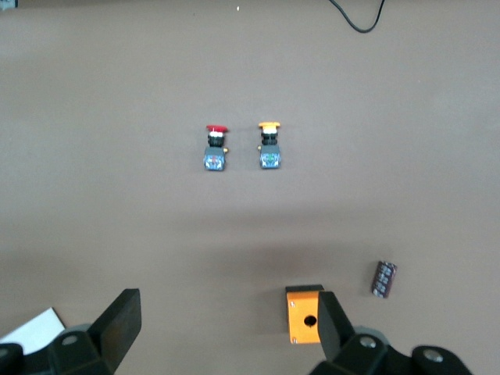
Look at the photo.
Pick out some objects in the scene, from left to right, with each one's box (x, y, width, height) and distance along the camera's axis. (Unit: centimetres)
1. white card: [0, 308, 65, 47], 52.4 cm
2. orange box: [287, 291, 33, 53], 51.7 cm
3. dark cylindrical capacitor: [371, 261, 27, 37], 55.0 cm

